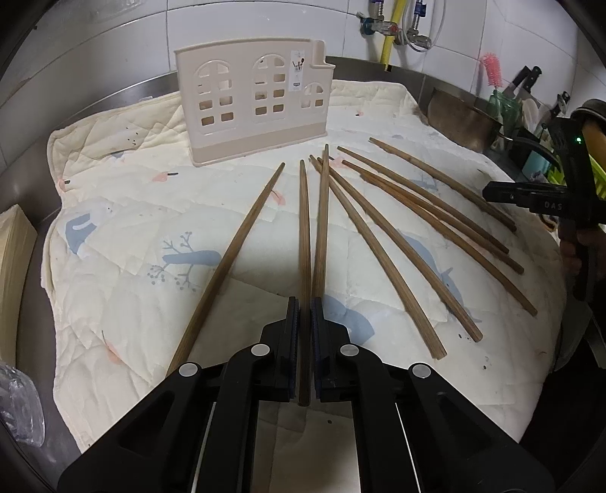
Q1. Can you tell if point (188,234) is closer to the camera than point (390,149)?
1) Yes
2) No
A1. 1

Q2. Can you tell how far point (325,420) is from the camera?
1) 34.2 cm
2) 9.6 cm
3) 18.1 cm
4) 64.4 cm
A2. 2

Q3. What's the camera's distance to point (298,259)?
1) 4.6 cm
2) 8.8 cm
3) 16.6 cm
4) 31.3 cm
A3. 3

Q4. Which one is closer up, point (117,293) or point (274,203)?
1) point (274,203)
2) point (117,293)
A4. 2

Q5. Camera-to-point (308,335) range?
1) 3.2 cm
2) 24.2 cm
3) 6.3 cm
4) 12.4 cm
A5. 4

